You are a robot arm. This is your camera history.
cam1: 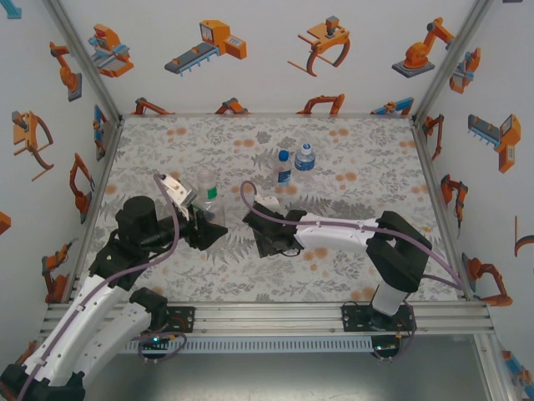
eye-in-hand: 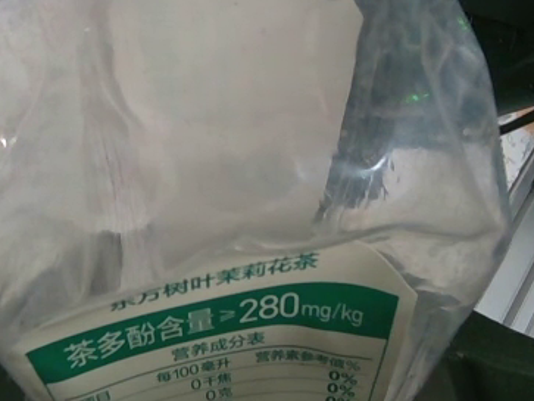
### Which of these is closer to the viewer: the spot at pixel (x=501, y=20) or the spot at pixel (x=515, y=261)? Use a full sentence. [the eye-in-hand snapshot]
Comparing how far the spot at pixel (x=501, y=20) and the spot at pixel (x=515, y=261) are from the camera, the nearer is the spot at pixel (x=501, y=20).

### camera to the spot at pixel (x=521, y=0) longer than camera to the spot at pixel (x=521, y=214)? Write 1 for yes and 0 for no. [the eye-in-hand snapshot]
0

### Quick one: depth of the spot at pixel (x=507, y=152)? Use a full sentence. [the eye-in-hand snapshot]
The spot at pixel (x=507, y=152) appears at a camera distance of 19.4 inches.

